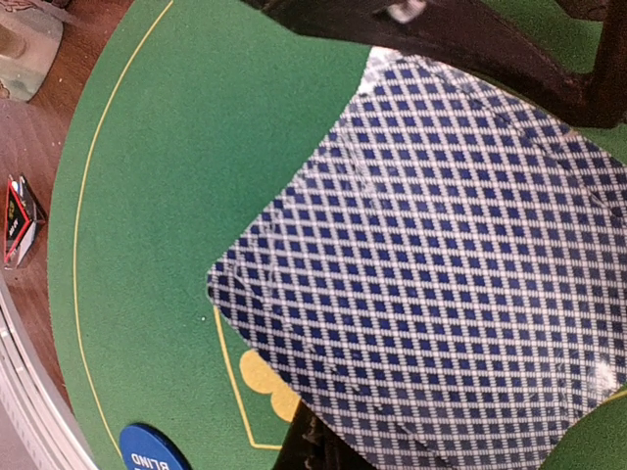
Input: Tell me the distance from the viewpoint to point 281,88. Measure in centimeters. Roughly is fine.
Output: About 10 centimeters.
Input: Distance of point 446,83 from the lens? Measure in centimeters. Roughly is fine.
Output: Close to 6 centimeters.
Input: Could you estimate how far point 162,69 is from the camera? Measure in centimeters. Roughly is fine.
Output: It's 12 centimeters away.
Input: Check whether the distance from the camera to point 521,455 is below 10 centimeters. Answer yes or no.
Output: yes
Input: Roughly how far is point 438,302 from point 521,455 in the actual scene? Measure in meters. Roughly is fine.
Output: I get 0.04 meters.
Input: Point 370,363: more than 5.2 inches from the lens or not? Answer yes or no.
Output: no
